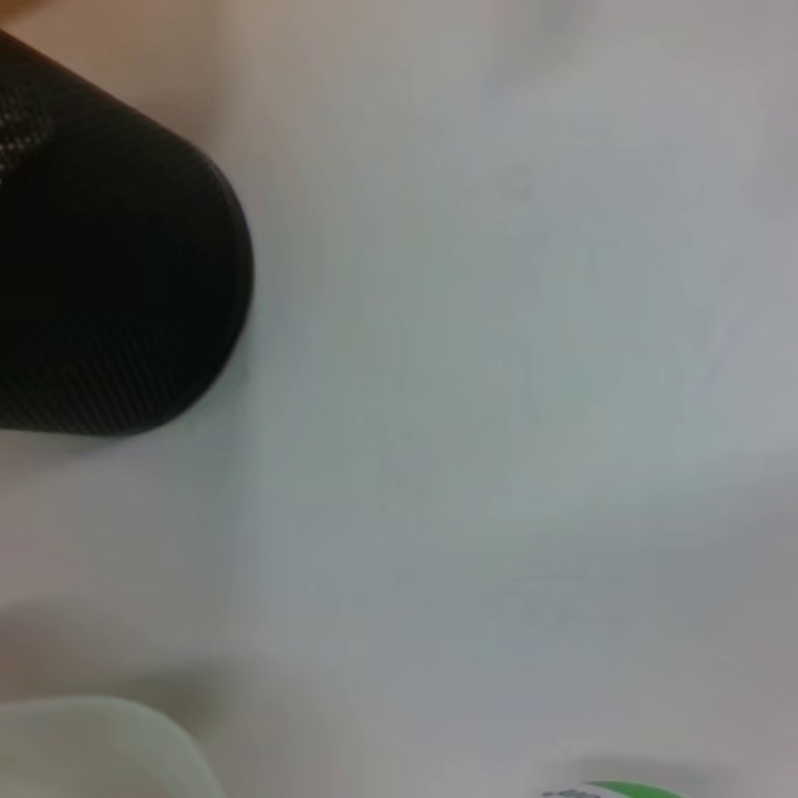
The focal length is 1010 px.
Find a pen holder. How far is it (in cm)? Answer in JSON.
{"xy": [25, 285], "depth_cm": 17.7}
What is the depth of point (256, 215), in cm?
24.6
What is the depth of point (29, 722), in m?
0.19
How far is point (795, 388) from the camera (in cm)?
19.8
